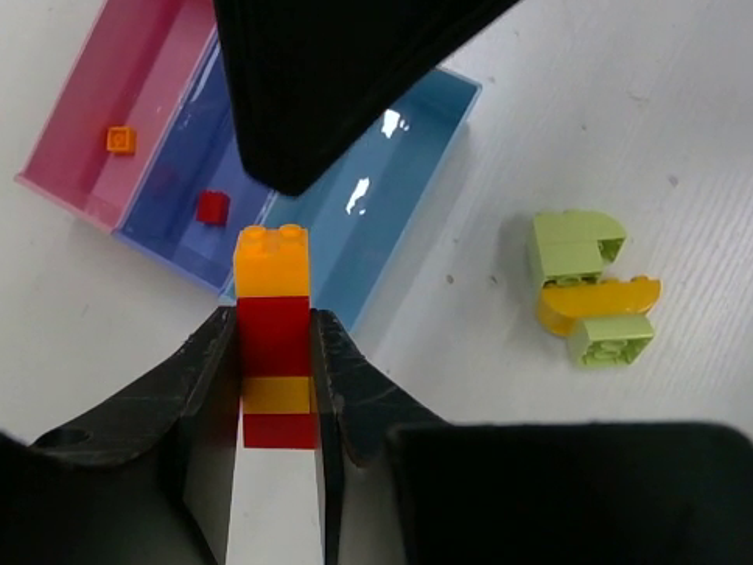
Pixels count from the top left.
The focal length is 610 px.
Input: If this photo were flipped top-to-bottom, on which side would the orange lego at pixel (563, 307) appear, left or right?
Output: right
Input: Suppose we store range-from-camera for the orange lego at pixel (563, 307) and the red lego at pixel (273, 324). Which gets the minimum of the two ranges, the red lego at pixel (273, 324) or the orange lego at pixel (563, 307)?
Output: the red lego
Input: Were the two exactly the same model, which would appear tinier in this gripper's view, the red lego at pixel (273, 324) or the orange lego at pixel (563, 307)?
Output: the orange lego
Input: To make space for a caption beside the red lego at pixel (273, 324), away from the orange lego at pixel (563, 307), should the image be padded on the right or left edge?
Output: left
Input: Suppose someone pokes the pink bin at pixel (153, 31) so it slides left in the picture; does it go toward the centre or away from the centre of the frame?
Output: away from the centre
